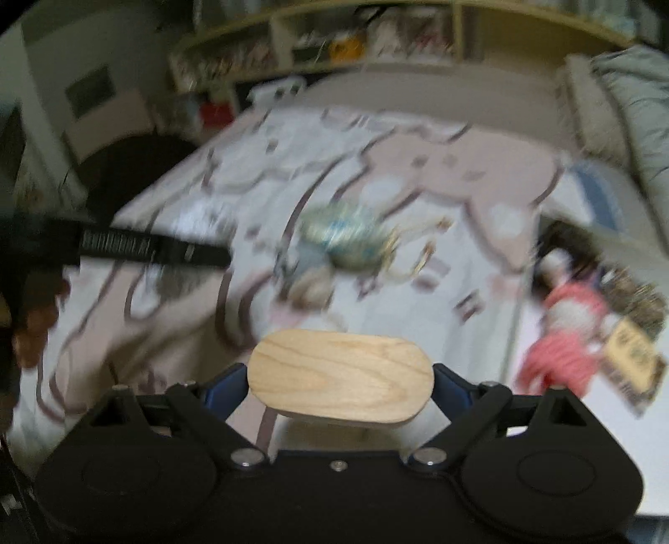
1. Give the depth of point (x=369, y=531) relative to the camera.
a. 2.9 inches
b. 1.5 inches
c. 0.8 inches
b. 1.5 inches
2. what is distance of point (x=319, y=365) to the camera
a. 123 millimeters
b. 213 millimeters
a. 123 millimeters
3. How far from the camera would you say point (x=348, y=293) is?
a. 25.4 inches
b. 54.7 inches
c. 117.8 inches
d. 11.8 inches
d. 11.8 inches
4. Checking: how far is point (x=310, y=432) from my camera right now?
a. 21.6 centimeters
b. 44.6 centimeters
a. 21.6 centimeters
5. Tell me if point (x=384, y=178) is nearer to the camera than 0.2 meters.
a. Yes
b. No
b. No
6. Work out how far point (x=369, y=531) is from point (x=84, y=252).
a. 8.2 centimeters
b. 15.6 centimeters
b. 15.6 centimeters
